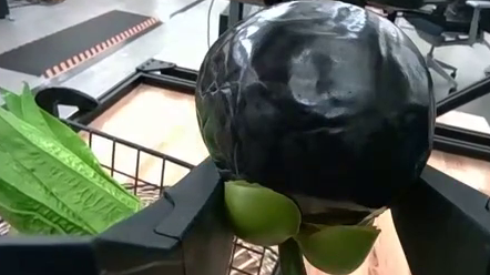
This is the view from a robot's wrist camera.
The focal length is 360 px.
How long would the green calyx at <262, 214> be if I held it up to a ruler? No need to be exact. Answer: Around 19 mm long.
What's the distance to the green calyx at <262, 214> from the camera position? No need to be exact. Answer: Looks like 81 mm.
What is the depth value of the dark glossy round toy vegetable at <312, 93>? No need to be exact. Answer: 79 mm, roughly.
